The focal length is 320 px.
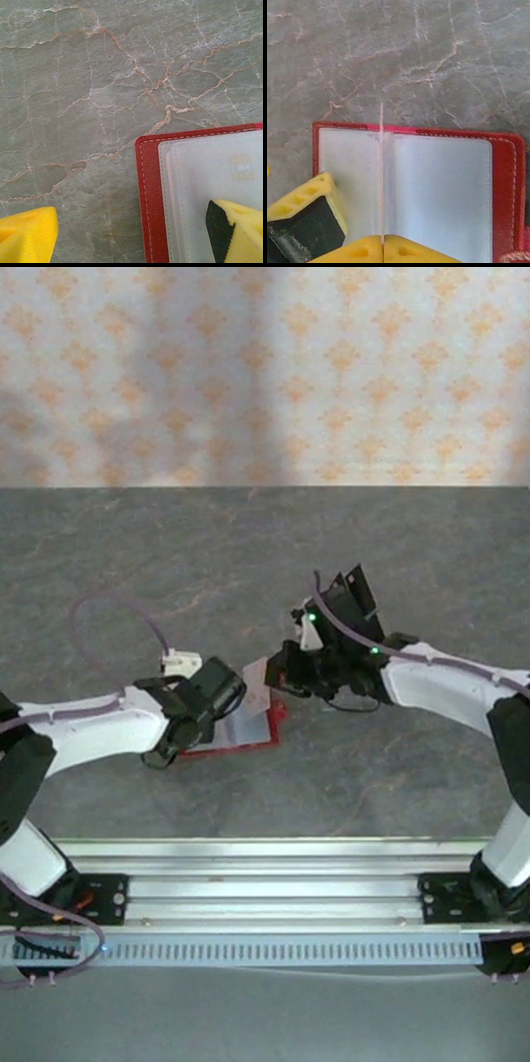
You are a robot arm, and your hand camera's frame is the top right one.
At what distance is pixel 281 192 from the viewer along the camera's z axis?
0.959 feet

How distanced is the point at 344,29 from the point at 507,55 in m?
0.12

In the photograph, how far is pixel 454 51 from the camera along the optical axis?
0.16 m

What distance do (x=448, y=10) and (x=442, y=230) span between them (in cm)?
11.3

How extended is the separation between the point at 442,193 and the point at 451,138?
0.03 m

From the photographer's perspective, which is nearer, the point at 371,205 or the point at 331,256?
the point at 331,256

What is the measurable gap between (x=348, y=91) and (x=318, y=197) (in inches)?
2.94

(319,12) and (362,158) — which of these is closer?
(362,158)

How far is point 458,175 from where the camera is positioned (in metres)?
0.16

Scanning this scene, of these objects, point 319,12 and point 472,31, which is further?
point 319,12

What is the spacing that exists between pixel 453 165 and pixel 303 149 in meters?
0.14

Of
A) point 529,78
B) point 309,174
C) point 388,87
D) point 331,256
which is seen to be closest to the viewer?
point 331,256

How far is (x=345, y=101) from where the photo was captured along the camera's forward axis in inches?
8.64

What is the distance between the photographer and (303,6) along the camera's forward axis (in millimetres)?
242

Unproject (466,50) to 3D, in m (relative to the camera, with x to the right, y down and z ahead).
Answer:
(0.033, -0.039, 0.157)

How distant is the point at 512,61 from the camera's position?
5.64 inches

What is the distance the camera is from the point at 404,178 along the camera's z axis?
0.18 metres

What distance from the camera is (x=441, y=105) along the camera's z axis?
0.17 meters

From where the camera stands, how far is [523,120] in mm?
142

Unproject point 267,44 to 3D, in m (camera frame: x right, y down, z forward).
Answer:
(-0.118, -0.079, 0.284)

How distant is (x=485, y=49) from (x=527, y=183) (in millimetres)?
63

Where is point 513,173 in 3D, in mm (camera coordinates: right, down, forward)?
(51, 19, 145)

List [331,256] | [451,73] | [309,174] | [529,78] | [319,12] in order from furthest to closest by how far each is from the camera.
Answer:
[309,174], [319,12], [451,73], [529,78], [331,256]
